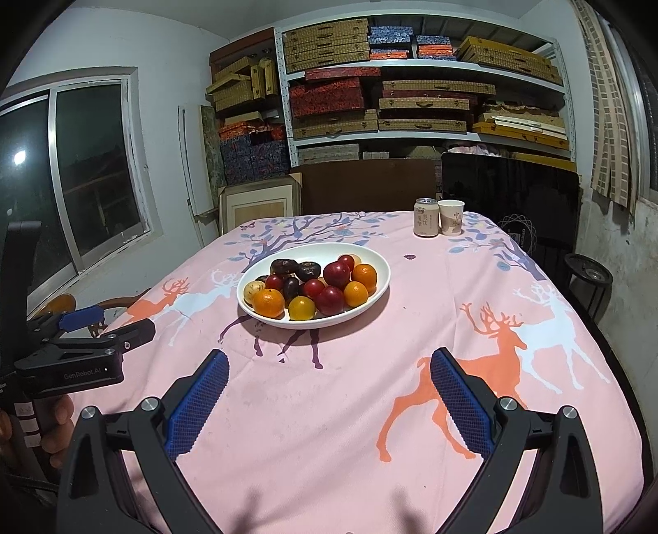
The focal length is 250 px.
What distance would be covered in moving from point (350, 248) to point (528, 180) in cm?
132.8

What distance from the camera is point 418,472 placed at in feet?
0.519

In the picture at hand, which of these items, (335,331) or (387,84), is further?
(387,84)

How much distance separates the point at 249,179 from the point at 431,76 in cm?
146.9

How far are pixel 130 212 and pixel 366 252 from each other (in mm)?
1493

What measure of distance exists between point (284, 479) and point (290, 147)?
5.526ft

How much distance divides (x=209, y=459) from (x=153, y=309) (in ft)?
1.202

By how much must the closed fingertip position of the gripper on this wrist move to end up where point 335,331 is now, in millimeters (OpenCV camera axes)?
(6, 34, 211)

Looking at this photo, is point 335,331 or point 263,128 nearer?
point 335,331

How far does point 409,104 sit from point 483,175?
1.886ft

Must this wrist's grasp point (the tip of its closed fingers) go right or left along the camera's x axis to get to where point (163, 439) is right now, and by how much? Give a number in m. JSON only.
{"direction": "left", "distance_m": 0.054}

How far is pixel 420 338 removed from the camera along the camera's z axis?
302 millimetres

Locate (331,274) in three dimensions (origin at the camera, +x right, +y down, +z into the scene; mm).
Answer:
(1, -8, 360)

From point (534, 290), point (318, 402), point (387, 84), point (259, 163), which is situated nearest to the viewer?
point (318, 402)

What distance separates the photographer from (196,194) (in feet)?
5.026

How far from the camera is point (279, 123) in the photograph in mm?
1856

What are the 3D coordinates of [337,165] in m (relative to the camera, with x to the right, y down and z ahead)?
(0.043, -0.702, 1.438)

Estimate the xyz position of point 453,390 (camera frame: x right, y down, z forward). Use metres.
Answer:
(0.049, 0.044, 0.086)

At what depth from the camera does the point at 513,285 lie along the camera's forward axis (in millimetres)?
367

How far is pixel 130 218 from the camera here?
1.153 meters

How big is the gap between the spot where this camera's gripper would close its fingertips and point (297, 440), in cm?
14.0

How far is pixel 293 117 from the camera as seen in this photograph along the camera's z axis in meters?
1.352

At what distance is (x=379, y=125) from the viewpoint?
1.266m

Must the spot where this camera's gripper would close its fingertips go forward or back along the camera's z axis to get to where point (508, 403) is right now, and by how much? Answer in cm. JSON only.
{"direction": "back", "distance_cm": 6.6}

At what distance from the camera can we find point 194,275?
533mm

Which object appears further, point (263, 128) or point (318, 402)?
point (263, 128)

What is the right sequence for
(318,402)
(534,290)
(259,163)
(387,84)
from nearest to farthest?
1. (318,402)
2. (534,290)
3. (387,84)
4. (259,163)
